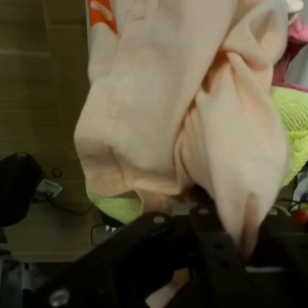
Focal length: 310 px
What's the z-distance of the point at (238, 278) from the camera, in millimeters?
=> 81 mm
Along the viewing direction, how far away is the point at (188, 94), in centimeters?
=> 12.7 cm
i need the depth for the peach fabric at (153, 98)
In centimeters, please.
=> 13.1 cm
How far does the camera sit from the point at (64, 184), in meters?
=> 0.935 m
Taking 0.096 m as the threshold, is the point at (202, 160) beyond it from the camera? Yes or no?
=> yes
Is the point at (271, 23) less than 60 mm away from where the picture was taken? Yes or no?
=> no
